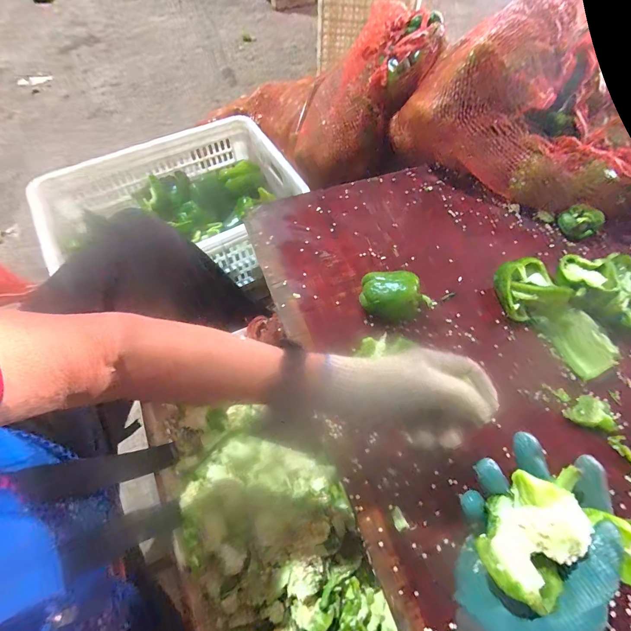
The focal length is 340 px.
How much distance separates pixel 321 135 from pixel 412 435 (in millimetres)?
636

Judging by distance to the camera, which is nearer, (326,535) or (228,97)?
(326,535)

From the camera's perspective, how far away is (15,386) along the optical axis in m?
0.210

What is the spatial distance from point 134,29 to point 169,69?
377 mm

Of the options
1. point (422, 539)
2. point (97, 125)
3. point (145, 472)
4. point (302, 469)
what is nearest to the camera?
point (422, 539)

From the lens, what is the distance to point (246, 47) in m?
1.669

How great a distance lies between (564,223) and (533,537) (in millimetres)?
547

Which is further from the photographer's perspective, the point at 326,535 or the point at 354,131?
the point at 354,131

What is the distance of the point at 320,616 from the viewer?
42.0 cm

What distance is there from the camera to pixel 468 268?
0.545 m

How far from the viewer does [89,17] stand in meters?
1.564

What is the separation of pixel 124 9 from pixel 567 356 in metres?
2.378

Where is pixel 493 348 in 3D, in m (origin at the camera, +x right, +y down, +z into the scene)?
(0.254, 0.047, 0.480)

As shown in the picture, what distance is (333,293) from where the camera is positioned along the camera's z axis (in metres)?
0.517

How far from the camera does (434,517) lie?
1.245ft

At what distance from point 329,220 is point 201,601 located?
578 mm

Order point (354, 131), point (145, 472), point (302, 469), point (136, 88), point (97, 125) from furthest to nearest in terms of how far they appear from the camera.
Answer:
point (136, 88), point (97, 125), point (354, 131), point (302, 469), point (145, 472)

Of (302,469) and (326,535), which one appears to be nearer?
(326,535)

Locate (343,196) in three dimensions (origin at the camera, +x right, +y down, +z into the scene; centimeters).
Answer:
(5.1, -21.4, 60.8)

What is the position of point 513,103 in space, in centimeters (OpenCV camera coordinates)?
(32.2, -34.4, 54.7)

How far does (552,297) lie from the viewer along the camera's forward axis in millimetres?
478

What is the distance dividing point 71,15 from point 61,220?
1472 millimetres

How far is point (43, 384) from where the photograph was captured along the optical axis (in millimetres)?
228
